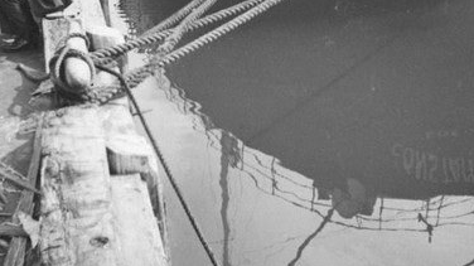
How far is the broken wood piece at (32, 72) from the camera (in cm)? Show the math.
Endpoints: (15, 66), (48, 79)
True size ≈ 32.1 cm
Size in the image = √((48 − 15)² + (79 − 66)²) = 35 px
Focal length ≈ 600 px
Distance from the camera = focal length × true size ÷ size in the image = 600 × 32.1 ÷ 35 = 550.3 cm
